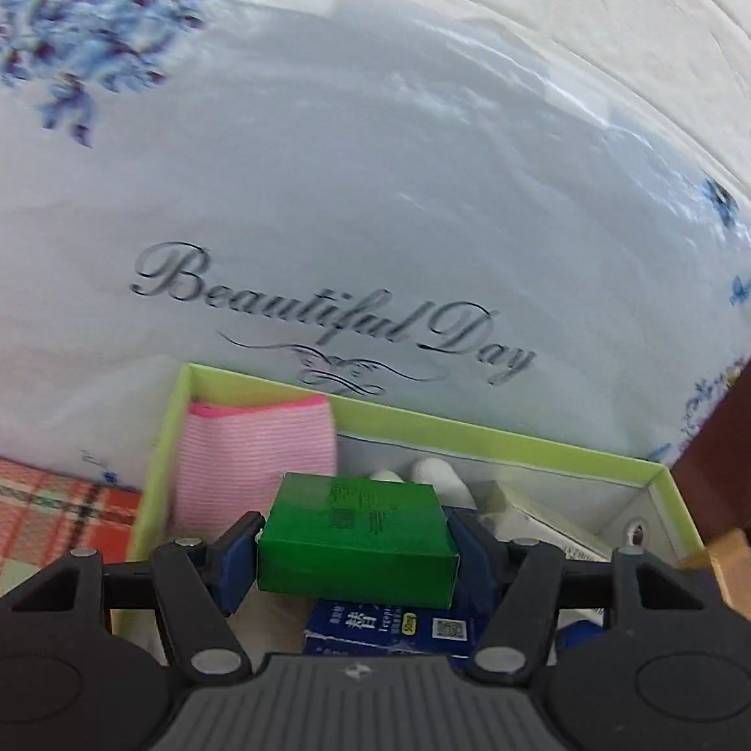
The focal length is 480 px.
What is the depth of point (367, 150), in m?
0.14
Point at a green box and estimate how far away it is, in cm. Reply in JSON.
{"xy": [357, 539], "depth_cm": 12.6}
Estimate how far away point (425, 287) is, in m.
0.18
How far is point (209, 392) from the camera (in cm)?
19.7
